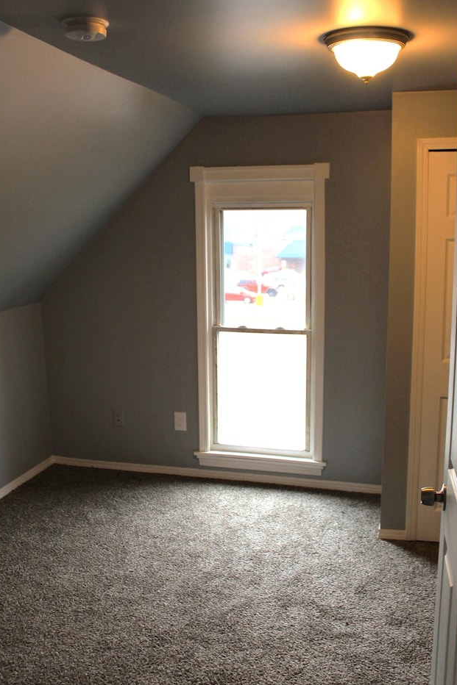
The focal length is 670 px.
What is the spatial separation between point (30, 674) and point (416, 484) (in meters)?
1.93

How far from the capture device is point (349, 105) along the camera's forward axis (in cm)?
343

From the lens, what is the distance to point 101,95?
2657 millimetres

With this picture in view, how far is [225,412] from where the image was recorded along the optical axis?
417 centimetres

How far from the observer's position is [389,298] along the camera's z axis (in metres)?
3.18

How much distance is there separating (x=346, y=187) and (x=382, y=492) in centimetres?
164

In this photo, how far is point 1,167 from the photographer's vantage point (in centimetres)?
255

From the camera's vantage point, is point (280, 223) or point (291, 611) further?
point (280, 223)

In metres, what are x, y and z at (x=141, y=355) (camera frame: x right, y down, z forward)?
(-0.54, 0.08, 4.14)

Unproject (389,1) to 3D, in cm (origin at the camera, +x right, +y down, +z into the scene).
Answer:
(43, -90, 176)

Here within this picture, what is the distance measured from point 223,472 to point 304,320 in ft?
3.51

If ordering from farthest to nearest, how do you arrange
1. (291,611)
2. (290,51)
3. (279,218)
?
1. (279,218)
2. (291,611)
3. (290,51)

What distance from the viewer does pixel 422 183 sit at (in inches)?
120

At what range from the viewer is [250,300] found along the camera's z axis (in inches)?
157

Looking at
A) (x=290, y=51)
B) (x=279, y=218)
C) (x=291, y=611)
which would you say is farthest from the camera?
(x=279, y=218)

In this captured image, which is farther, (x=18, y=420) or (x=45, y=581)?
(x=18, y=420)

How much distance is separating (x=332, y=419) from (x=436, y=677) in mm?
2164

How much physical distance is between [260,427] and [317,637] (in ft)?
5.43

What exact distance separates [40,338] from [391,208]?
2.35m

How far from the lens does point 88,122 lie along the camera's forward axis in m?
2.78

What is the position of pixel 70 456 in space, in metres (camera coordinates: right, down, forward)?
(-1.04, 0.75, 4.40)

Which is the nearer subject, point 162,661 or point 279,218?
point 162,661

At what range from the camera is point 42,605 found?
9.22 ft
